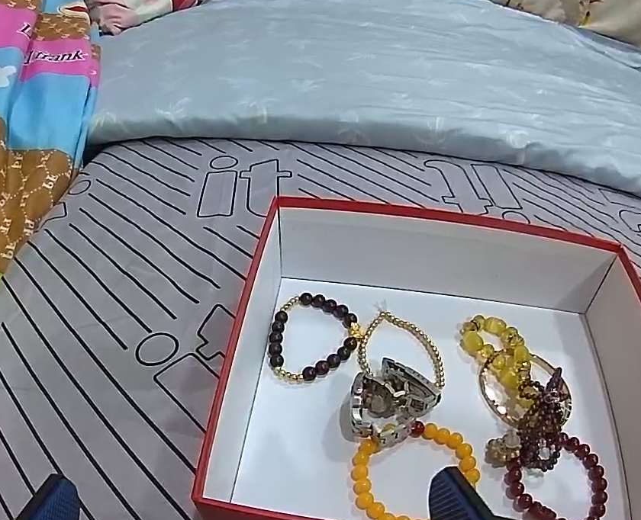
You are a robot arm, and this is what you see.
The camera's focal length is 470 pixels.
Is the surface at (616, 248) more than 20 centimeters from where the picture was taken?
Yep.

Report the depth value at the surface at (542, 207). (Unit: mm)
408 millimeters.

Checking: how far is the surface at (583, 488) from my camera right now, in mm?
206 millimeters.

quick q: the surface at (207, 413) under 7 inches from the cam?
Nope.

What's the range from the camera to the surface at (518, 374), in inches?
9.7 inches.

